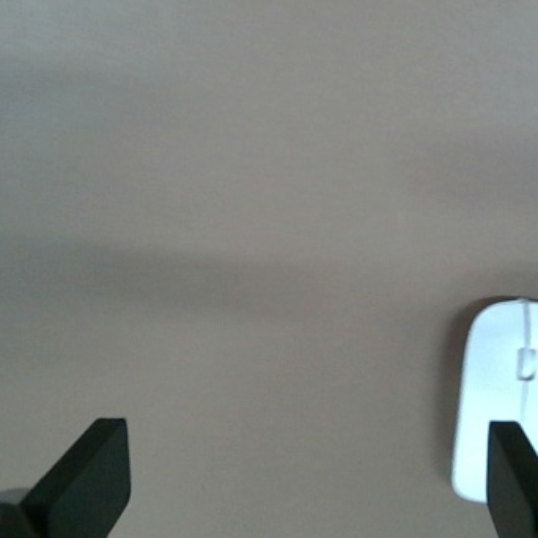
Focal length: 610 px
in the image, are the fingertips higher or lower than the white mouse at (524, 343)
lower

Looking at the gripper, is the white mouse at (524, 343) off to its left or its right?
right

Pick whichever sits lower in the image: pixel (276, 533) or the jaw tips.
pixel (276, 533)

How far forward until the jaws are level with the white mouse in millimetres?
~122 mm

